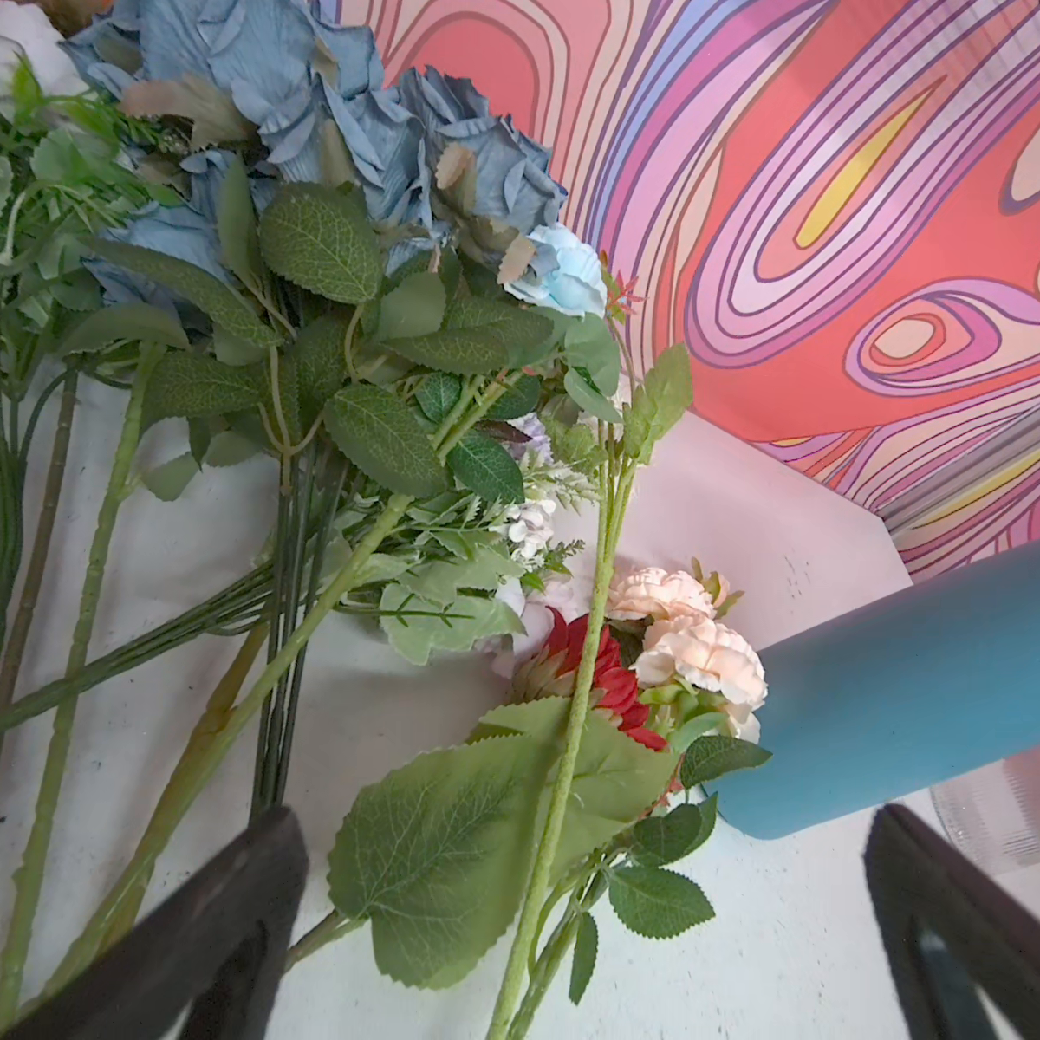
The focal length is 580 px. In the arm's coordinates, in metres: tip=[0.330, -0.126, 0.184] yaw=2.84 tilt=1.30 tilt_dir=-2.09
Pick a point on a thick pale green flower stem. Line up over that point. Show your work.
Thick pale green flower stem: pixel (33, 868)
Where the gripper would land: (262, 983)
Error right in the image ≈ -0.073 m
Error up in the image ≈ 0.020 m
Image right, in the arm's axes = (cos(yaw), sin(yaw)) = (cos(2.84), sin(2.84)) = (-0.955, 0.297)
Image up, in the arm's axes = (-sin(yaw), cos(yaw)) = (-0.297, -0.955)
Move = error right * image right + error up * image up = -0.073 * (-0.955, 0.297) + 0.020 * (-0.297, -0.955) = (0.064, -0.041) m
New position = tip + move = (0.330, -0.126) + (0.064, -0.041) = (0.394, -0.167) m
Distance to move = sqrt(0.064^2 + (-0.041)^2) = 0.076 m
Lined up already (within 0.02 m)? 0.076 >= 0.02, so no
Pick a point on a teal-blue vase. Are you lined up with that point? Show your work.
Teal-blue vase: pixel (986, 659)
Where the gripper would land: (262, 983)
Error right in the image ≈ 0.222 m
Error up in the image ≈ 0.105 m
Image right, in the arm's axes = (cos(yaw), sin(yaw)) = (cos(2.84), sin(2.84)) = (-0.955, 0.297)
Image up, in the arm's axes = (-sin(yaw), cos(yaw)) = (-0.297, -0.955)
Move = error right * image right + error up * image up = 0.222 * (-0.955, 0.297) + 0.105 * (-0.297, -0.955) = (-0.243, -0.034) m
New position = tip + move = (0.330, -0.126) + (-0.243, -0.034) = (0.087, -0.160) m
Distance to move = sqrt((-0.243)^2 + (-0.034)^2) = 0.245 m
Lined up (within 0.02 m)? 0.245 >= 0.02, so no
